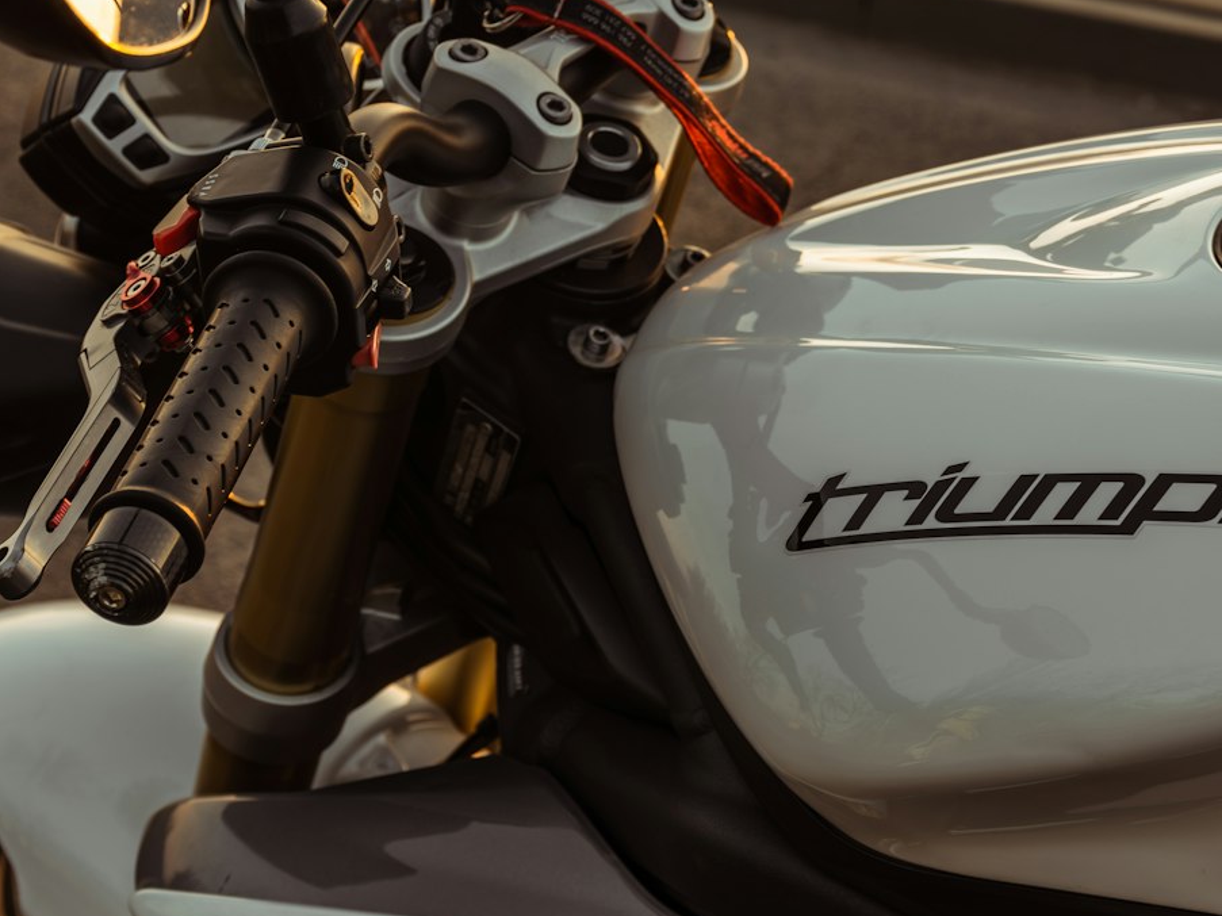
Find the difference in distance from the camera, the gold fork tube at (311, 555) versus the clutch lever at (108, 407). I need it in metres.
Behind the clutch lever at (108, 407), at a greater camera distance, sits the gold fork tube at (311, 555), by 0.23 m.
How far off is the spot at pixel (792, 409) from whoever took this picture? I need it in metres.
Seen from the camera, the spot at pixel (792, 409) lies at a depth of 1.45 m.
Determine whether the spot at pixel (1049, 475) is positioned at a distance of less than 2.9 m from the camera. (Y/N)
Y
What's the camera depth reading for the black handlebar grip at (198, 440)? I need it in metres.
From where the picture was taken, the black handlebar grip at (198, 440) is about 1.26 m away.
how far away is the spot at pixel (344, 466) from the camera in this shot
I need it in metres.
In this image, the depth of the spot at pixel (344, 466) is roughly 1.53 m.
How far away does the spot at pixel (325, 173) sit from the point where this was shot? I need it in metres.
The camera's distance to the spot at pixel (325, 173) comes out to 1.32 m.
